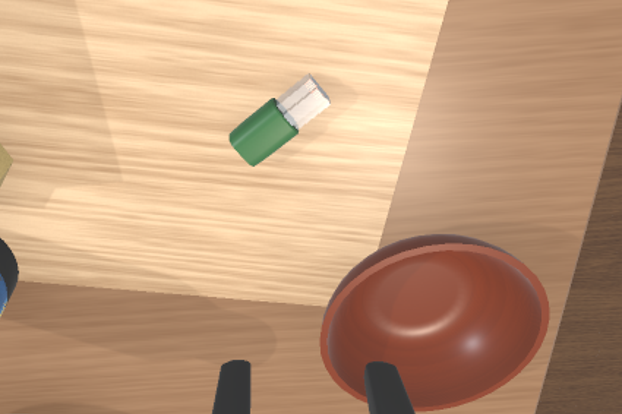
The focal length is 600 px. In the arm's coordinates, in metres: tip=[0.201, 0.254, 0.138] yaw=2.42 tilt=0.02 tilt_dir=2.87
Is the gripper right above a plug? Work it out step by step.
Plug: at (278, 120)
Spot straight below the gripper: (277, 112)
Gap right in the image ≈ 0.000 m
Gap up in the image ≈ -0.004 m
Image right, in the arm's axes = (cos(yaw), sin(yaw)) = (cos(2.42), sin(2.42)) = (-0.751, 0.661)
Image up, in the arm's axes = (-sin(yaw), cos(yaw)) = (-0.661, -0.751)
Move = gap right × image right + gap up × image up = 0.000 × (-0.751, 0.661) + (-0.004) × (-0.661, -0.751) = (0.003, 0.003) m
Target = tip + move = (0.201, 0.254) + (0.003, 0.003) = (0.204, 0.257) m
Distance to move = √(0.003² + 0.003²) = 0.004 m
Lined up (within 0.02 m)? 0.004 < 0.02, so yes
